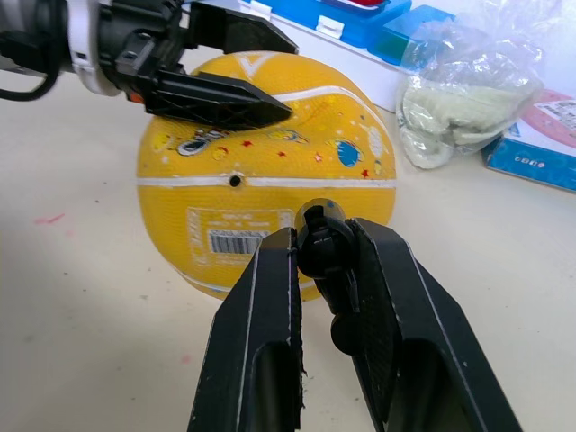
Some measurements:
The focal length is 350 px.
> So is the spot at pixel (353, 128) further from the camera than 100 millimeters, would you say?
yes
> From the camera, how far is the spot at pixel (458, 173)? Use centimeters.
42.6
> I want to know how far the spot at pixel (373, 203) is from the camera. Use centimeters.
19.9
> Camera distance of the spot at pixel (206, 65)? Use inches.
8.2
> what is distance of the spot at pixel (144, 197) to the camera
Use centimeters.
19.3
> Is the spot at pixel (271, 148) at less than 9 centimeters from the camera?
no
